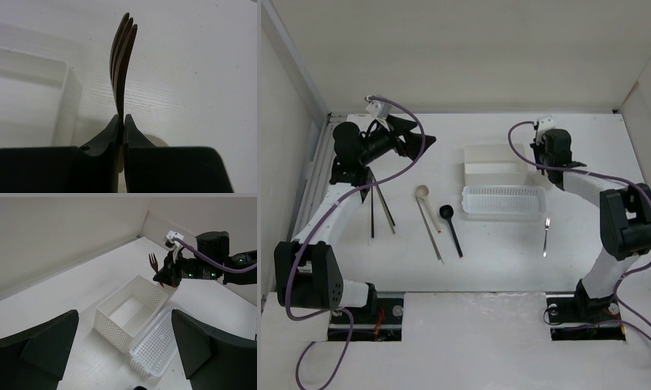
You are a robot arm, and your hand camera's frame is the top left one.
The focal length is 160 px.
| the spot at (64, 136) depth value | 20.3 cm. |
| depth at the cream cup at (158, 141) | 23.4 cm. |
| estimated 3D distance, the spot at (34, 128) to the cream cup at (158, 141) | 17.0 cm. |
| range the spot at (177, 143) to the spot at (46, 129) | 18.5 cm. |
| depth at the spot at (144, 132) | 23.1 cm. |
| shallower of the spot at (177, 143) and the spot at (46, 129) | The spot at (46, 129). |
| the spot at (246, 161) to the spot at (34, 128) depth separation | 5.7 cm. |
